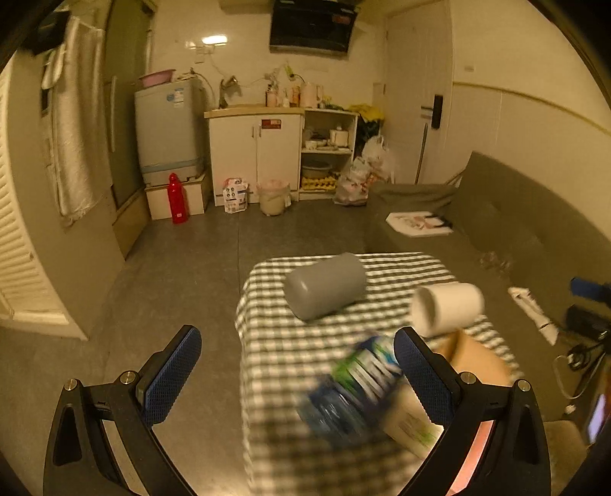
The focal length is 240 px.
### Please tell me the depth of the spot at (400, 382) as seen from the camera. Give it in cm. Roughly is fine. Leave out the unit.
18

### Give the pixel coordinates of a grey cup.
(325, 286)

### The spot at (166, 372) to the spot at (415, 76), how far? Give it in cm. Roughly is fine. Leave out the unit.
210

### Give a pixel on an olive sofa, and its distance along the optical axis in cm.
(497, 229), 79 cm

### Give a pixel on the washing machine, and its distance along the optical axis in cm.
(168, 126), 127 cm

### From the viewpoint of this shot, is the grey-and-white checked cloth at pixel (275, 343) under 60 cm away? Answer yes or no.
yes

